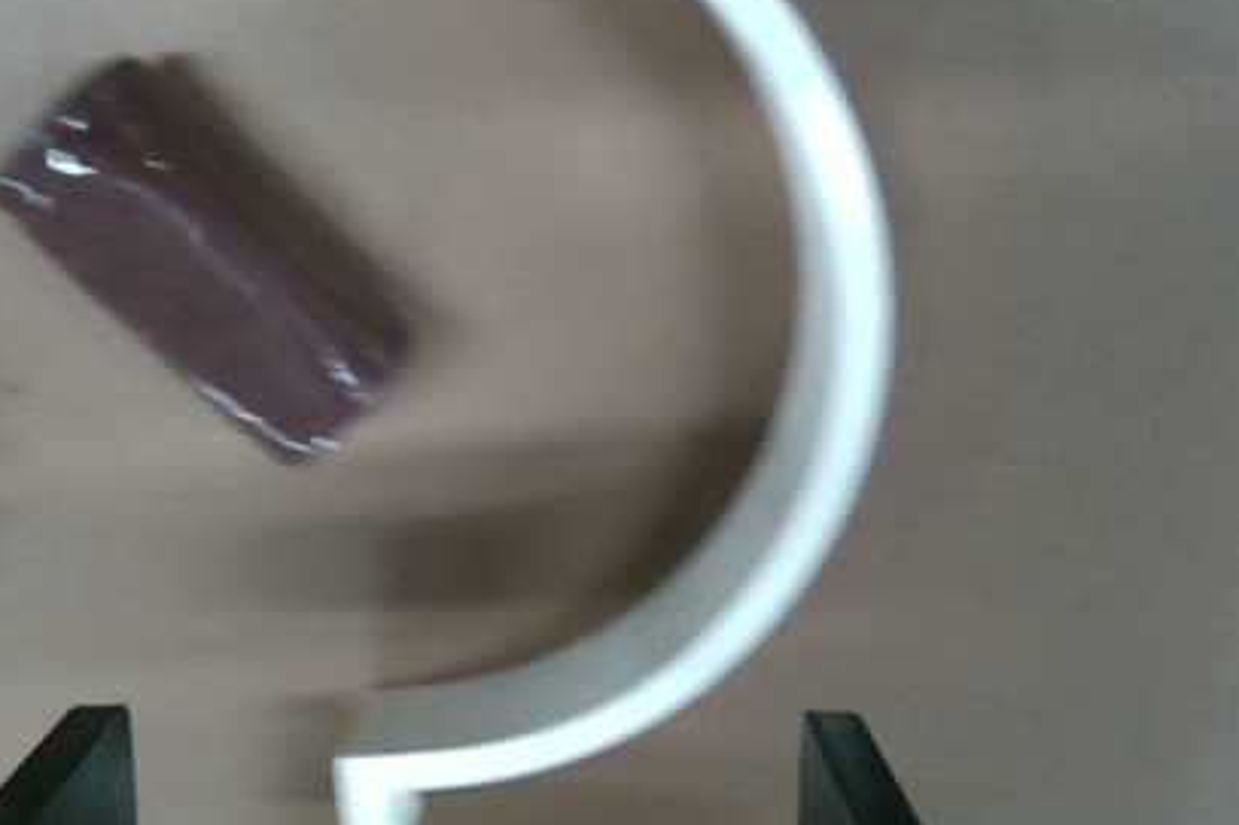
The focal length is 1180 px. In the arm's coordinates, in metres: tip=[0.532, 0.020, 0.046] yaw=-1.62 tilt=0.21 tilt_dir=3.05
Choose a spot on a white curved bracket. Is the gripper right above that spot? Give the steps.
White curved bracket: pixel (534, 716)
Going straight down, the gripper lands at: (484, 587)
Offset right in the picture ≈ 0.009 m
Offset up in the picture ≈ -0.016 m
Picture right, in the arm's axes = (cos(yaw), sin(yaw)) = (cos(-1.62), sin(-1.62)) = (-0.049, -0.999)
Picture up, in the arm's axes = (-sin(yaw), cos(yaw)) = (0.999, -0.049)
Move = offset right × picture right + offset up × picture up = 0.009 × (-0.049, -0.999) + (-0.016) × (0.999, -0.049) = (-0.016, -0.008) m
New position = tip + move = (0.532, 0.020) + (-0.016, -0.008) = (0.516, 0.012) m
Distance to move = √((-0.016)² + (-0.008)²) = 0.018 m
Lined up (within 0.02 m)? 0.018 < 0.02, so yes
